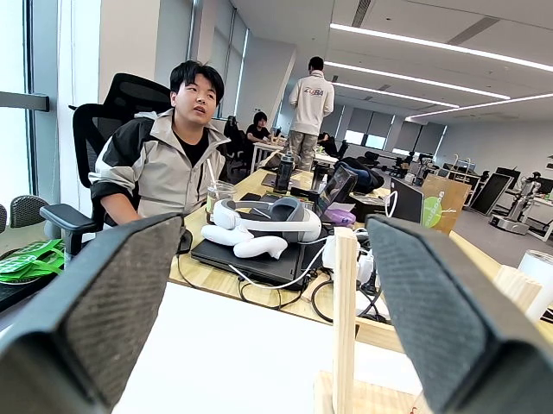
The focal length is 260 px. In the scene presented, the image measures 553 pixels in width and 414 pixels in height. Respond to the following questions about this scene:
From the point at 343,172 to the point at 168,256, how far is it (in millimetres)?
953

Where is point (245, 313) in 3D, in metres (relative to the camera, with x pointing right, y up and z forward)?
(-0.051, -0.175, 0.457)

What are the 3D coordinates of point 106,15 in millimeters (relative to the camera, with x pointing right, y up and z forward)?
(-732, 862, 1127)

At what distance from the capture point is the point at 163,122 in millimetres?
977

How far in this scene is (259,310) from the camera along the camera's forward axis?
0.469 m

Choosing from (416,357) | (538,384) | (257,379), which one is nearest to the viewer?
(538,384)

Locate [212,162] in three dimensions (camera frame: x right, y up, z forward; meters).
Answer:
(-0.267, 0.218, 1.112)

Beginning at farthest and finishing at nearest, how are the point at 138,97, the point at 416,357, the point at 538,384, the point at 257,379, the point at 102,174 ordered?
1. the point at 138,97
2. the point at 102,174
3. the point at 257,379
4. the point at 416,357
5. the point at 538,384

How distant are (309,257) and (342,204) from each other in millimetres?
462

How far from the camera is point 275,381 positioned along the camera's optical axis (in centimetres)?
34.7

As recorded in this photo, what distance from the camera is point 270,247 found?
606 mm

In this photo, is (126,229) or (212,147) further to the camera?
(212,147)

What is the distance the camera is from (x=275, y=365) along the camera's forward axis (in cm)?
37.1

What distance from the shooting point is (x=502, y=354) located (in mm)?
45

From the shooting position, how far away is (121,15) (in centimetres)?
120.4

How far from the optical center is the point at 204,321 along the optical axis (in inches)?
16.55

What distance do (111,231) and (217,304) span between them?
42.8 cm

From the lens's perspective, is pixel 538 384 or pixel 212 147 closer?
pixel 538 384

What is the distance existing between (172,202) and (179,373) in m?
0.788

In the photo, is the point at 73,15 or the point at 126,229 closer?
the point at 126,229

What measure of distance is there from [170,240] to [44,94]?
165.8 cm

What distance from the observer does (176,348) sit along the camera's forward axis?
0.364m

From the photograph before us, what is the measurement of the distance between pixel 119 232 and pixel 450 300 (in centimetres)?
8.1
